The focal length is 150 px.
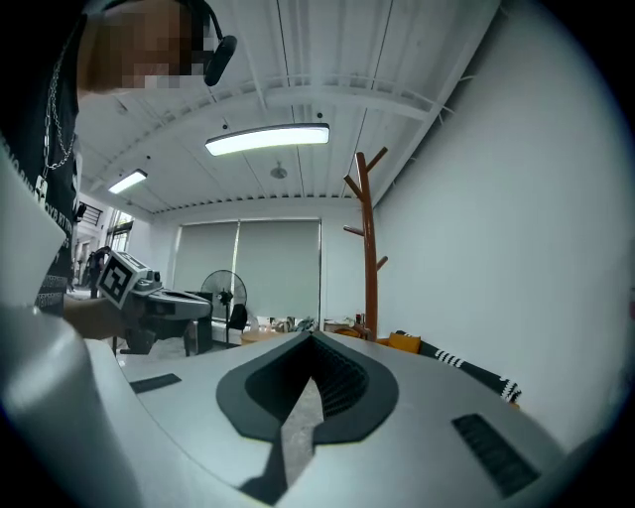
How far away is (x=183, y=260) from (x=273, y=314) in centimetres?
244.4

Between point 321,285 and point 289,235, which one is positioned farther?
point 289,235

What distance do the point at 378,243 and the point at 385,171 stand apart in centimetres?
126.3

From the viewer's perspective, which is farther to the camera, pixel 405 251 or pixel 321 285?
pixel 321 285

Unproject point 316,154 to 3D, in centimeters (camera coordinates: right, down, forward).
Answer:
(-0.4, -132.9, 173.6)

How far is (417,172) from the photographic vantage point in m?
1.47

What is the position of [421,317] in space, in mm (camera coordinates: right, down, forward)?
(1147, 666, 1382)

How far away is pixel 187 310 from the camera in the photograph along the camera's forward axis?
0.18 meters

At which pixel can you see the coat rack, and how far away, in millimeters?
(370,258), 403 millimeters

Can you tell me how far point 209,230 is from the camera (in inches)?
113.43

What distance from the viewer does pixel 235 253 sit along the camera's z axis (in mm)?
2805

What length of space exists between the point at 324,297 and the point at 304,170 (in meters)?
2.06

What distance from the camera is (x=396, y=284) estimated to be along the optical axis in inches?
77.73

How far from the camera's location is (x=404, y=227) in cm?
183.0

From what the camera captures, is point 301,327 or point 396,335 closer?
point 396,335

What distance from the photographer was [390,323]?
2.01m

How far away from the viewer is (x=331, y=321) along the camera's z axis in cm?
226.0

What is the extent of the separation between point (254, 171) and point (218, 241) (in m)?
1.72
